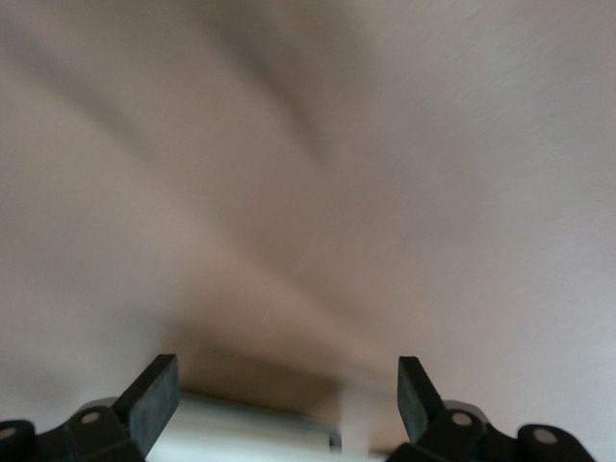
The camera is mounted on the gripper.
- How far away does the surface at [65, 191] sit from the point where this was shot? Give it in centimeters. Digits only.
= 22.5
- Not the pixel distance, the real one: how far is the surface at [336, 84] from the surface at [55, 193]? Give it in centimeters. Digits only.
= 18.3
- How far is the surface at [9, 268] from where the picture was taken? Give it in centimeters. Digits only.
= 28.4
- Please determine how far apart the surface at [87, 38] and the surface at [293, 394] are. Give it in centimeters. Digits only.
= 39.7
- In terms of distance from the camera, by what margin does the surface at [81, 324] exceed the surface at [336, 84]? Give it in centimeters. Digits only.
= 17.1
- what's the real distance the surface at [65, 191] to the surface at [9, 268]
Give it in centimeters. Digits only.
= 11.4
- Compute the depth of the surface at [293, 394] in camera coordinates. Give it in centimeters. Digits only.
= 43.9
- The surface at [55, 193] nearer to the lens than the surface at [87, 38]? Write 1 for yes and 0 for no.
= 0
